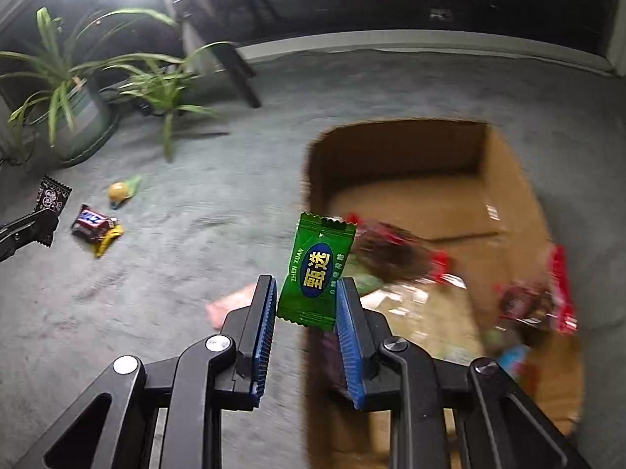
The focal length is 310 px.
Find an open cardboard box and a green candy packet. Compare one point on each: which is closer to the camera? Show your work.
Open cardboard box: pixel (405, 153), depth ≈ 26.6 cm
Green candy packet: pixel (318, 271), depth ≈ 12.4 cm
Depths: 12.4 < 26.6
Answer: green candy packet
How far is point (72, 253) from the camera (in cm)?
30.8
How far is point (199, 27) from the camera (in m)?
0.31
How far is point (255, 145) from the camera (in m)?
0.35
